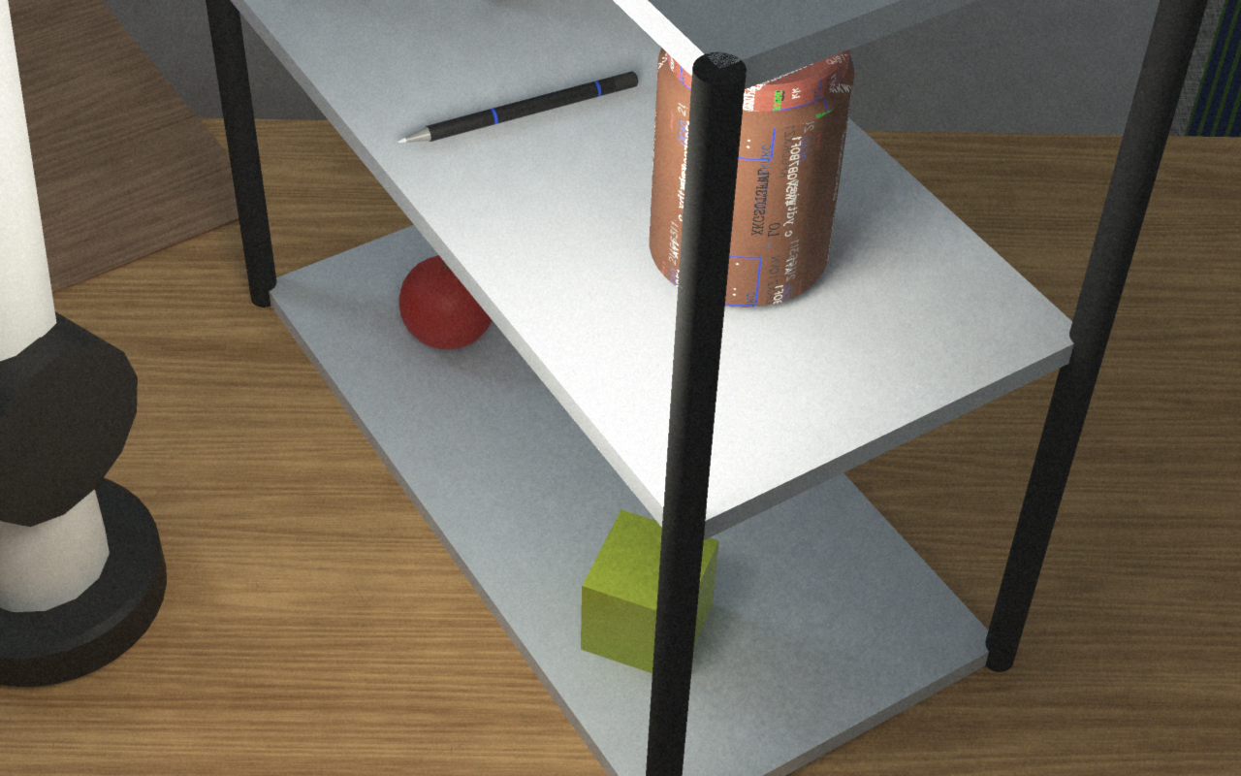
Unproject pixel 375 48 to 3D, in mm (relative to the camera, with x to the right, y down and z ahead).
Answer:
(-135, -188, 1088)

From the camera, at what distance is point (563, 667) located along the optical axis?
111.1 cm

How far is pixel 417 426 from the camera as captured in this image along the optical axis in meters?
1.234

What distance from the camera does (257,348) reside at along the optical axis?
1.296m

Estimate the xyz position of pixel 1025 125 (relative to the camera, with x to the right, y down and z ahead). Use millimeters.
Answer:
(386, -250, 1876)

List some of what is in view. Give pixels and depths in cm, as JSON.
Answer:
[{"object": "pen", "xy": [524, 108], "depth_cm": 104.4}]

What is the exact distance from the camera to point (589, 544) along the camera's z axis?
1.172 m

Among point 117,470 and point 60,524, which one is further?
point 117,470

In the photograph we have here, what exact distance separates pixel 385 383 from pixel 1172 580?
0.502m

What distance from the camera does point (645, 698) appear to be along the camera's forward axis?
109.8cm

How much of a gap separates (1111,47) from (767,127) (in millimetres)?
1038

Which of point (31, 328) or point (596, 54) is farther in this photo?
point (596, 54)

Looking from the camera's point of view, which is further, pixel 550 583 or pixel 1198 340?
pixel 1198 340

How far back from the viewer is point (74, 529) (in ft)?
3.536

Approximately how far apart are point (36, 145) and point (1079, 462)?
77.0cm

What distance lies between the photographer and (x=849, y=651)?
3.687 ft

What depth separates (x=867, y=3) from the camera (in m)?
0.704

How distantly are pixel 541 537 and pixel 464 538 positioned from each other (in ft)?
0.150
